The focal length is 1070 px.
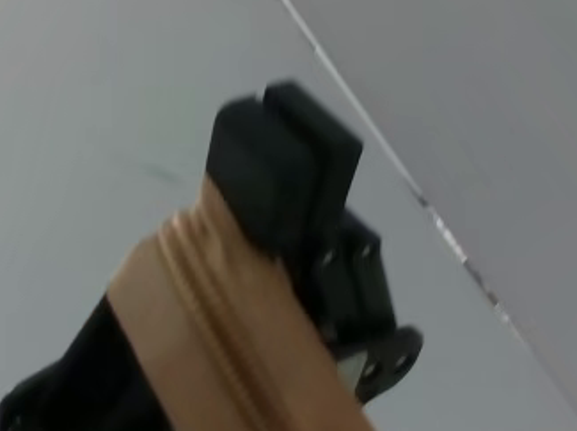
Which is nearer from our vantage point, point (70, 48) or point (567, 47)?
point (567, 47)

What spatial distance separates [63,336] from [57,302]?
0.084 feet

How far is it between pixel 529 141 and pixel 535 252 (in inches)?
3.93

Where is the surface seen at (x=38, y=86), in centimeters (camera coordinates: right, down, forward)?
(-19.0, -9.8, 81.3)

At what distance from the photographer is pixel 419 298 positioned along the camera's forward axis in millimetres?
862

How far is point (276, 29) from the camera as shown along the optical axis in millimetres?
867

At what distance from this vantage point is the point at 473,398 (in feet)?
2.821

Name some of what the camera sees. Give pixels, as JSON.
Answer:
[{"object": "tan zipper strip", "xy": [231, 375]}]

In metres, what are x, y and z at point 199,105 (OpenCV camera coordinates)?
(-0.069, -0.086, 0.842)

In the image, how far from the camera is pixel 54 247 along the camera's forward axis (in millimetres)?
796

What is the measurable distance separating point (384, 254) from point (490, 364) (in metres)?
0.122

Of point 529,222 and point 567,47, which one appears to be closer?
point 567,47

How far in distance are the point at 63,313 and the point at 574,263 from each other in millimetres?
368

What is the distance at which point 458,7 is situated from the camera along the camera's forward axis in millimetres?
718

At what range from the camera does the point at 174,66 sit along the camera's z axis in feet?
2.763

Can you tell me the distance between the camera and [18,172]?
799 mm

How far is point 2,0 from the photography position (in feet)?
2.682

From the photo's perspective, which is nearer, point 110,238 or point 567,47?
point 567,47
